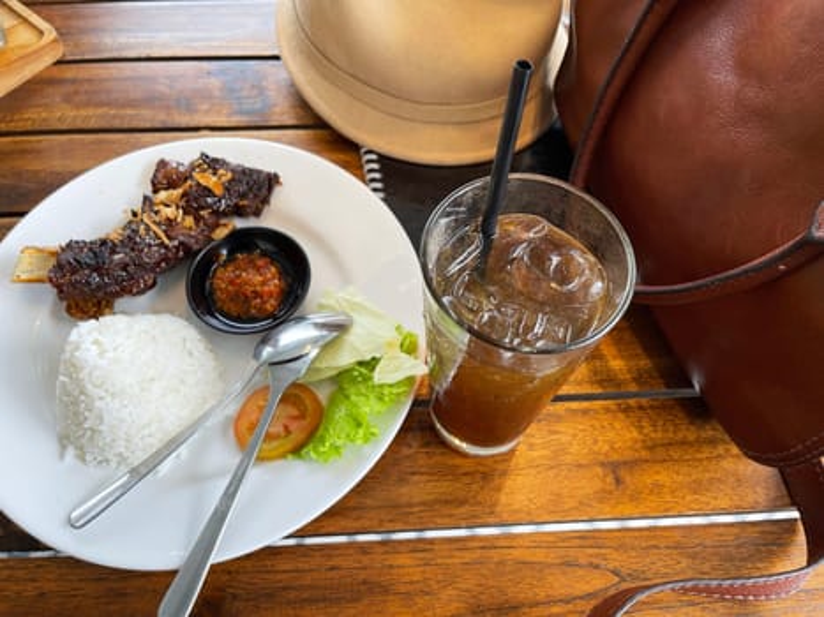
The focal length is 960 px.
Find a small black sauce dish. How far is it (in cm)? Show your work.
Position in the image: (247, 245)
Edge pixels: (187, 297), (307, 258)
Apparent size = √((307 − 187)² + (297 − 258)²) = 126 px
Actual size ≈ 7.6 cm
Depth = focal length × actual size / apparent size = 960 × 7.6 / 126 = 57.9 cm
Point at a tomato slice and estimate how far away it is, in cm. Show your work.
Position in the image: (284, 422)
Edge pixels: (235, 436), (322, 406)
Apparent size = √((322 − 235)² + (436 − 406)²) = 92 px
Actual size ≈ 4.9 cm
Depth = focal length × actual size / apparent size = 960 × 4.9 / 92 = 51.1 cm
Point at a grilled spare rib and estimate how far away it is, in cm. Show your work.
Position in the image: (159, 231)
Edge pixels: (59, 297), (262, 170)
Apparent size = √((262 − 59)² + (297 − 170)²) = 239 px
Actual size ≈ 14.3 cm
Depth = focal length × actual size / apparent size = 960 × 14.3 / 239 = 57.4 cm
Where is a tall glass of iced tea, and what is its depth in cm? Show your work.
Position in the image: (516, 305)
Edge pixels: (459, 450), (561, 182)
Apparent size = √((561 − 459)² + (450 − 182)²) = 287 px
Actual size ≈ 14.3 cm
Depth = focal length × actual size / apparent size = 960 × 14.3 / 287 = 47.8 cm
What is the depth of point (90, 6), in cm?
72.0
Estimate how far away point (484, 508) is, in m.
0.506
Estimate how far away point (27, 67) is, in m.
0.660
